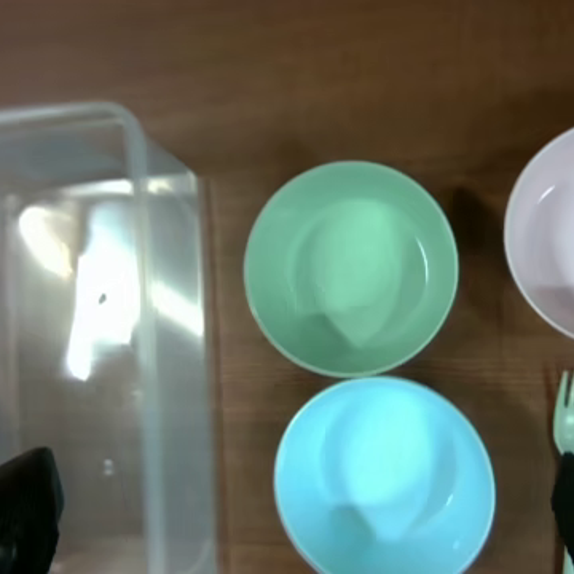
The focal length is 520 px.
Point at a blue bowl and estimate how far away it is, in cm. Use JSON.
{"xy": [383, 464], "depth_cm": 31.8}
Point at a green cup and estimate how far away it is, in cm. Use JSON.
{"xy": [351, 268], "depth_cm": 32.4}
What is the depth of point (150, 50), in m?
0.357
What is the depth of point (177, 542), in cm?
34.5
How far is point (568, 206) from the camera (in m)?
0.298
